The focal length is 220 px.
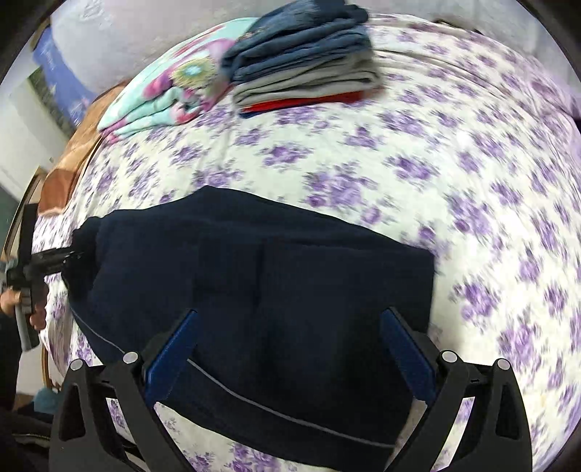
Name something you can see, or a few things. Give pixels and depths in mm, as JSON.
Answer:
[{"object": "pants", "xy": [275, 275], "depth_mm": 193}]

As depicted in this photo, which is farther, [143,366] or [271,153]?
[271,153]

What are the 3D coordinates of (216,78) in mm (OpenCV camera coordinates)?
(-136, -310, 311)

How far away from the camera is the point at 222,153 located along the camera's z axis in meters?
0.291

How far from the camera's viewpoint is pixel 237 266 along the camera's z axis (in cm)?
20.3

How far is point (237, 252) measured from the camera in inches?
8.15

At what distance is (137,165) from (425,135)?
49.5cm

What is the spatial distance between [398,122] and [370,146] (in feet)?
0.245

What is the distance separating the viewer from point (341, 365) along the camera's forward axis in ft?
0.511

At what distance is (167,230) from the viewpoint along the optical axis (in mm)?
231

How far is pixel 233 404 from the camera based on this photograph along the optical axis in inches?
6.14

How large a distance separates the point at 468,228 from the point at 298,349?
208 millimetres

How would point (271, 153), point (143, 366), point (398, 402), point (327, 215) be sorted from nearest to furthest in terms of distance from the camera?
point (143, 366) < point (398, 402) < point (327, 215) < point (271, 153)

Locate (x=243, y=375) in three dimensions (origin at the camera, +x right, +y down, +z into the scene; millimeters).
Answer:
(-41, 111, 166)

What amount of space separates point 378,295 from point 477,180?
20.4 cm

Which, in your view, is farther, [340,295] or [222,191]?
[222,191]

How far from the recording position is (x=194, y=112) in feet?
1.109

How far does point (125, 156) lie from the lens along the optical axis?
14.55 inches
